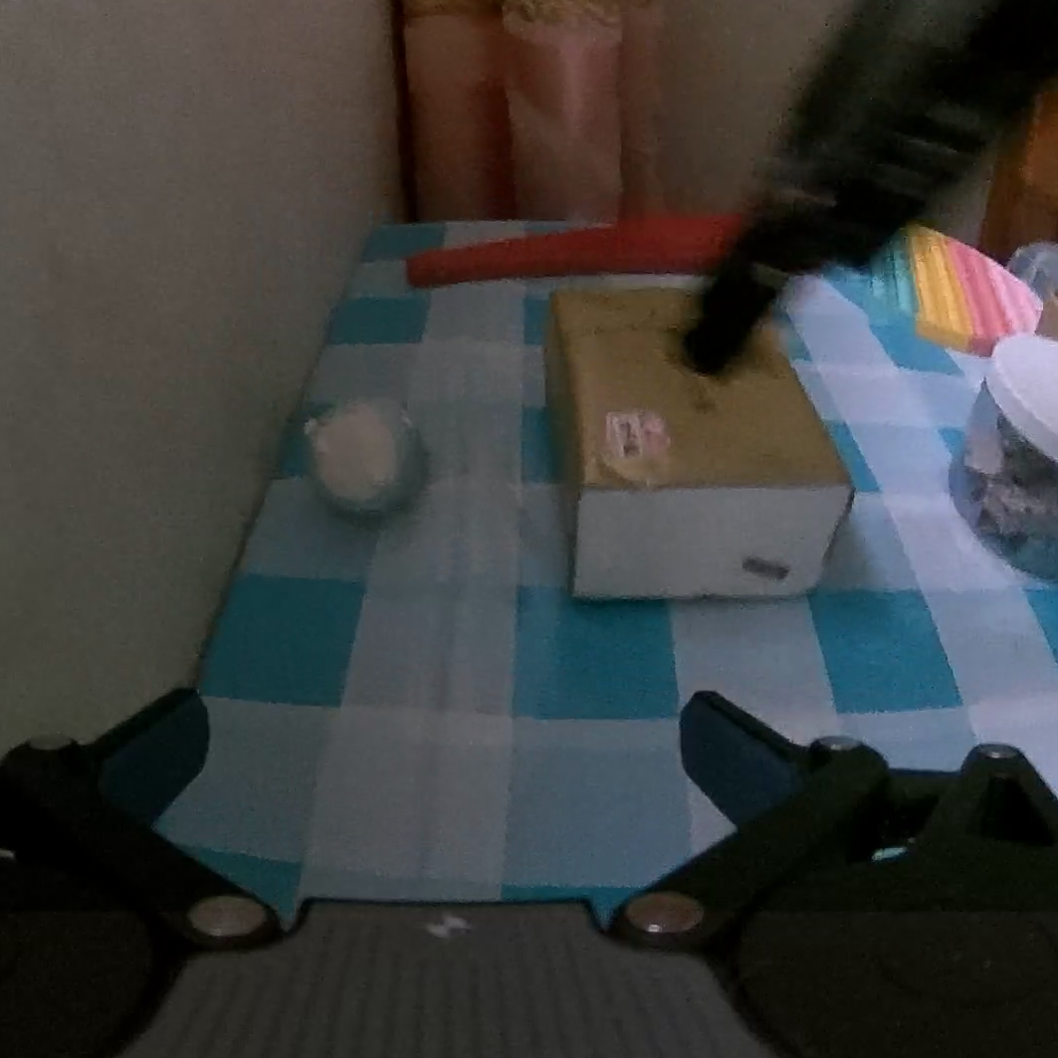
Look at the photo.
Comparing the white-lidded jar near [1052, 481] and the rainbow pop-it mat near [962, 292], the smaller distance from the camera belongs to the white-lidded jar.
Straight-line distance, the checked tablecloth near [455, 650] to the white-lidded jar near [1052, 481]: 24.8 centimeters.
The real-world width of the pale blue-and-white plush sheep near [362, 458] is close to 4.5 centimeters.
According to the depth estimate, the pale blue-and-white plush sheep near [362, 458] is 27.0 centimeters from the camera.
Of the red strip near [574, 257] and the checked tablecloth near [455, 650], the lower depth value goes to the checked tablecloth.
